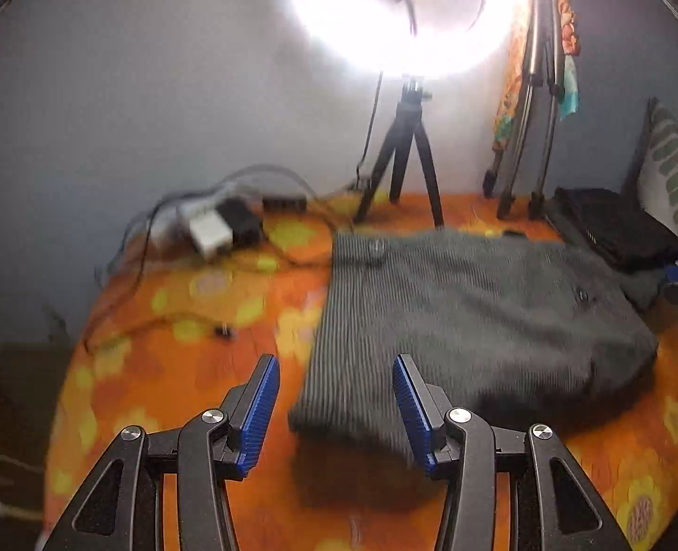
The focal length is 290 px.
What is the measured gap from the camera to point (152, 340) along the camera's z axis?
0.898 feet

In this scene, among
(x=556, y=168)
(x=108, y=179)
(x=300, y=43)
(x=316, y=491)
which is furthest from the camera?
(x=556, y=168)

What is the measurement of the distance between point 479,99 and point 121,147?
59.6cm

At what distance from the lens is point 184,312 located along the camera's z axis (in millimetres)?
304

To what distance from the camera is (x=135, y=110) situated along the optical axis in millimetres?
309

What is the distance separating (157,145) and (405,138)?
0.372 metres

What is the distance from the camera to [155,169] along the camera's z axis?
1.259 feet

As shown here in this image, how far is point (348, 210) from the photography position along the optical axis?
44.5cm

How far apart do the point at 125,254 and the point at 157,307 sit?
7.05 inches

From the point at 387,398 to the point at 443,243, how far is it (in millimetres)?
196

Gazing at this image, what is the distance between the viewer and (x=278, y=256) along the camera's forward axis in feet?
1.207

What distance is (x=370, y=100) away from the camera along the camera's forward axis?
1.220 feet

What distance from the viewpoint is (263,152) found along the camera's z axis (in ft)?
1.325

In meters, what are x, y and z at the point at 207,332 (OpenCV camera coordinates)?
(-0.139, 0.059, 0.282)

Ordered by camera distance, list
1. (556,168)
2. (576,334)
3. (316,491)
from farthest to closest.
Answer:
(556,168)
(576,334)
(316,491)

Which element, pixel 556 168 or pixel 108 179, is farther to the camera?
pixel 556 168

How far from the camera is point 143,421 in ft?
0.667

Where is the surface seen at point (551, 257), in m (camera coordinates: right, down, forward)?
(0.272, -0.026, 0.298)

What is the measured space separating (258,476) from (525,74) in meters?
0.571

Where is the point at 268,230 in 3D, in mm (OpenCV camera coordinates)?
(-102, -66, 412)

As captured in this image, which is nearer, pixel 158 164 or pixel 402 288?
pixel 402 288

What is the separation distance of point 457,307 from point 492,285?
49 millimetres
